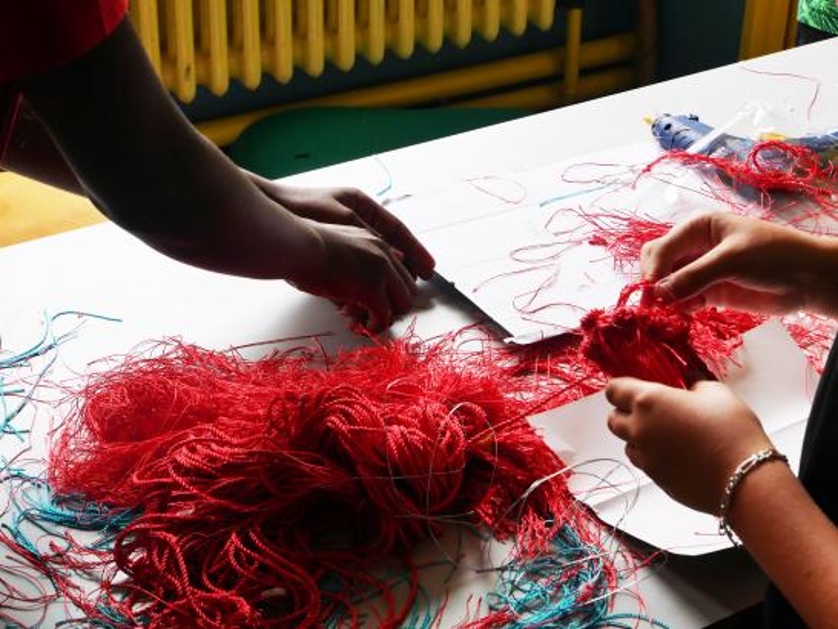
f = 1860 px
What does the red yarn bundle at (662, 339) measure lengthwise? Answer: About 0.13 m, I think.
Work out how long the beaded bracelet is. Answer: 0.06 m end to end.
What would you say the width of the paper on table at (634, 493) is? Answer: That'd be about 0.19 m.
